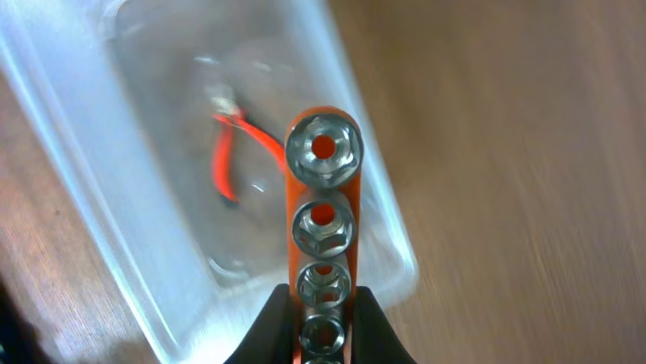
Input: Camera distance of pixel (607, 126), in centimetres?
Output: 31.7 centimetres
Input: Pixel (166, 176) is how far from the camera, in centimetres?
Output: 30.1 centimetres
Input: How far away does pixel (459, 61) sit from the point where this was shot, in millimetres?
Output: 304 millimetres
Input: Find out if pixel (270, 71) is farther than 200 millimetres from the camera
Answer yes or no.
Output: yes
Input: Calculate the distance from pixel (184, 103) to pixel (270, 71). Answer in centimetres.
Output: 8.3 centimetres
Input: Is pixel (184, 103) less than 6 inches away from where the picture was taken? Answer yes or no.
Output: no
